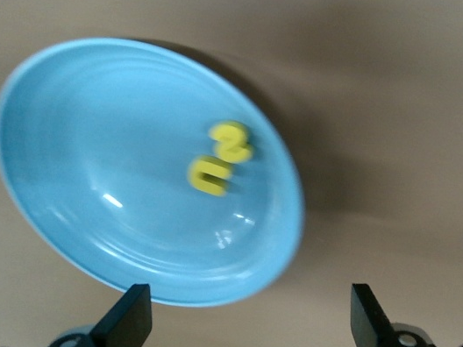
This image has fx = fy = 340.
<question>distance camera the round blue plate at (69, 115)
In cm, please.</question>
<answer>20.7 centimetres.</answer>
<question>More than 30 centimetres wide: is that true of the round blue plate at (69, 115)?</question>
<answer>No.</answer>
